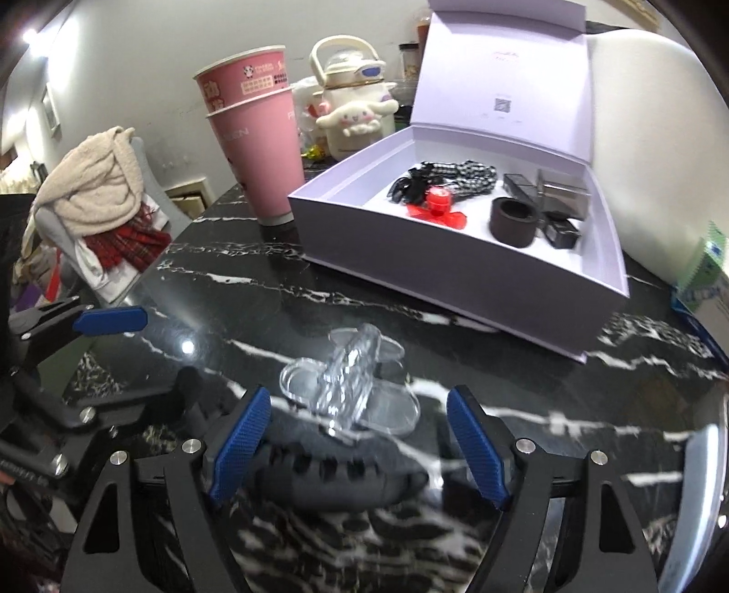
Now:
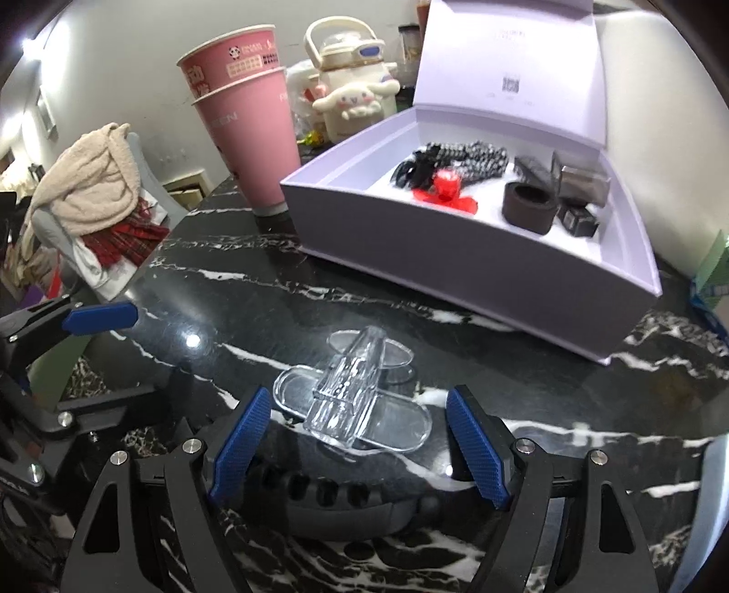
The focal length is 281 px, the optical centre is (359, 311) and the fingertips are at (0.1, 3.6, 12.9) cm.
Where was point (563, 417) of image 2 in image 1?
[540, 407]
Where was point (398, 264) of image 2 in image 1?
[393, 272]
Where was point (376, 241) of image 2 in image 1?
[373, 250]
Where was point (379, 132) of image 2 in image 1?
[378, 149]
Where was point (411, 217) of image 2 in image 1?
[405, 230]
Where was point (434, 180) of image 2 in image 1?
[427, 196]
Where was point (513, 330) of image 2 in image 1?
[496, 331]
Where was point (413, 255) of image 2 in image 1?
[406, 263]
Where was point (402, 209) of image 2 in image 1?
[397, 222]
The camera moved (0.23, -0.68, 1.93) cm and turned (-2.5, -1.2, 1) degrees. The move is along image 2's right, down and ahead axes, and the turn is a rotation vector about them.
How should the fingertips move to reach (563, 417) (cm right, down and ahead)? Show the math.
Same point in image 1: (540, 407)
Lens distortion: too large to triangulate
Depth by eye ≈ 10.3 cm
Right of the camera ≈ 9.9 cm
Down from the camera ≈ 5.2 cm
From the fingertips = (right, down, depth) - fingertips = (9.9, 5.2, 10.3) - (0.1, 3.6, 12.9) = (9.8, 1.6, -2.6) cm
Would the fingertips close on that exact spot? no
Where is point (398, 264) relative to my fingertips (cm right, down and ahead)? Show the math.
Same point in image 1: (393, 272)
Lens distortion: small
Corrected for the turn = (393, 272) rotated by (2.5, 1.2, -1) degrees = (398, 259)
Disparity in y = 259 - 264 = -5 px, too small to triangulate
Depth by eye ≈ 16.0 cm
Right of the camera = (x - centre x) · depth / focal length = (398 - 359) · 16.0 / 281 = 2.2 cm
Down from the camera = (y - centre y) · depth / focal length = (264 - 311) · 16.0 / 281 = -2.7 cm
From the fingertips = (right, down, depth) - fingertips = (2.2, -2.7, 16.0) - (0.1, 3.6, 12.9) = (2.1, -6.3, 3.1) cm
Would the fingertips close on that exact spot? no
